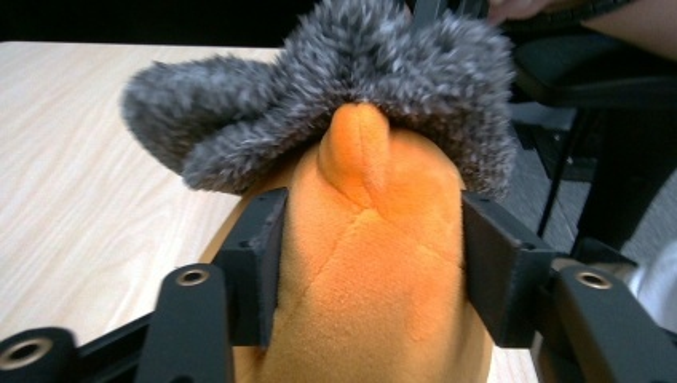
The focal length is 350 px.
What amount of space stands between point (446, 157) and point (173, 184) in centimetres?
23.5

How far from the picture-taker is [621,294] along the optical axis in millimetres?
60

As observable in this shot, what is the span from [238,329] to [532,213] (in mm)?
1234

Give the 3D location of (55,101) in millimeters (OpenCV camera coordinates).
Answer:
(-295, -94, 357)

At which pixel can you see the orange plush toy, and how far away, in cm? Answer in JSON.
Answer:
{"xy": [368, 280], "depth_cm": 7.7}

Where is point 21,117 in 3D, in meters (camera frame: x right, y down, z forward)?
(-0.309, -0.073, 0.335)

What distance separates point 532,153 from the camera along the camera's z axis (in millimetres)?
1330

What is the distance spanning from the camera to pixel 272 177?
0.329 feet

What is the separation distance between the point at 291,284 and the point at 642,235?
1.385 m

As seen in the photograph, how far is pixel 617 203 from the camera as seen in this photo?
1.335 ft

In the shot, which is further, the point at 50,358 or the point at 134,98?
the point at 134,98

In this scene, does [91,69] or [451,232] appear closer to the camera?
[451,232]

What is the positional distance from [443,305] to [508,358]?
0.133 m

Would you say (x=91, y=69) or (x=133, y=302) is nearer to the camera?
(x=133, y=302)

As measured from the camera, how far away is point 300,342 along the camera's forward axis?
73mm

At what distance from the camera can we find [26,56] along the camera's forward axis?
430mm

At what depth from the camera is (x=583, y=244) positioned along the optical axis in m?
0.453

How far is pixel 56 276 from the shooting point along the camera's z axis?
0.697ft
